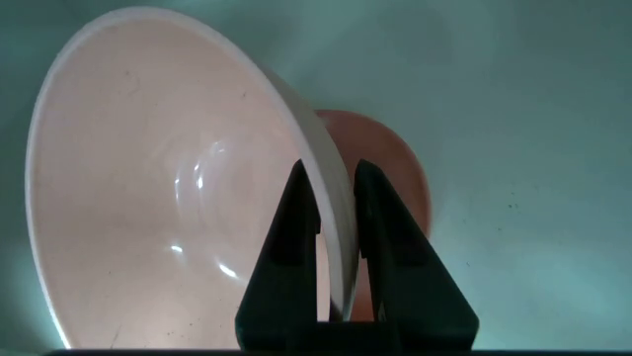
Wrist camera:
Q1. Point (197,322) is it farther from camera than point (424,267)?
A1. Yes

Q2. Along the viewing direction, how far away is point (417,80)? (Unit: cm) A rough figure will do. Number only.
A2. 22

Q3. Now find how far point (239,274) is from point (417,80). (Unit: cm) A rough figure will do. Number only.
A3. 17

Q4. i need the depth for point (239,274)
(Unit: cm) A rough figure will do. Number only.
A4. 16

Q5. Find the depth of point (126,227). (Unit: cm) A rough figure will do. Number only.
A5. 16

